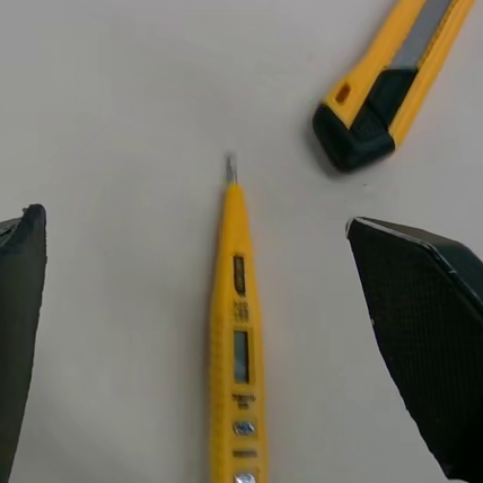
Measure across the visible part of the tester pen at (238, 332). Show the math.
Actual size ≈ 1.7 cm
Opposite edges: (210, 332), (260, 332)
Size in the image = 260 - 210 = 50 px
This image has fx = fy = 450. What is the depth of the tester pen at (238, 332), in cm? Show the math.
Depth = focal length × actual size / size in the image = 450 × 1.7 / 50 = 15.3 cm
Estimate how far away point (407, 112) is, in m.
0.18
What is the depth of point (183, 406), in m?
0.14
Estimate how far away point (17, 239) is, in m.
0.08
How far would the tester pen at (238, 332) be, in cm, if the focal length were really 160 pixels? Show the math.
Depth = focal length × actual size / size in the image = 160 × 1.7 / 50 = 5.4 cm
